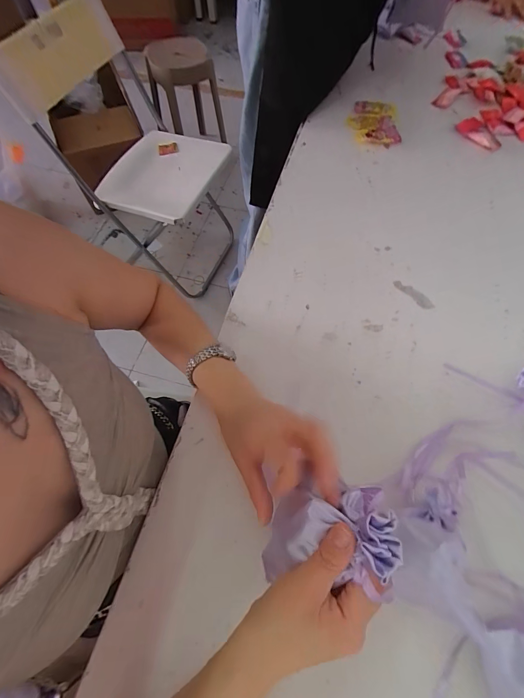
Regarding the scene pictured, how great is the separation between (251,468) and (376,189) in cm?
54.6

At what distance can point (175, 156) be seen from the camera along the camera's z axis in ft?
3.59

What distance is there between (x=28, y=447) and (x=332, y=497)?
21.1 cm

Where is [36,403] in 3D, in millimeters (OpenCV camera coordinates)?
(-144, 35, 206)

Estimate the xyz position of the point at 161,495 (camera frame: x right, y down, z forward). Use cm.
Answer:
(-11.3, 16.6, 36.6)

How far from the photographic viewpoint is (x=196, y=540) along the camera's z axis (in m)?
0.35

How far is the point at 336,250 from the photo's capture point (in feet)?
1.72

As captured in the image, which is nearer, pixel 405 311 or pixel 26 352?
pixel 26 352

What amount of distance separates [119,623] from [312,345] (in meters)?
0.37

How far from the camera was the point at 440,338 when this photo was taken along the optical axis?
0.45m

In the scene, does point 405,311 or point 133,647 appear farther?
point 405,311

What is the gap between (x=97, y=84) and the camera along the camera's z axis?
130.2cm

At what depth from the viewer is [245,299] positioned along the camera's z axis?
480mm

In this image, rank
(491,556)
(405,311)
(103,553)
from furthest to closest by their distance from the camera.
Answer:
(405,311), (491,556), (103,553)

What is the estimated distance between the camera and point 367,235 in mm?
528

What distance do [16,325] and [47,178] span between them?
3.523ft

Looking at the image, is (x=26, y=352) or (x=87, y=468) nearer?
(x=26, y=352)

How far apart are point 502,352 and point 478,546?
24.6 cm

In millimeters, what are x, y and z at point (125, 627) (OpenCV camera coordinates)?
(-134, 273, 317)

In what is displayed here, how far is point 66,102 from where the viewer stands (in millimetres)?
1290

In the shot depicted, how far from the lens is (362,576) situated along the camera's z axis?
0.23 metres

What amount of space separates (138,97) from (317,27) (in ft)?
5.10

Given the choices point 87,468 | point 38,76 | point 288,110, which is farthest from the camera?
point 38,76
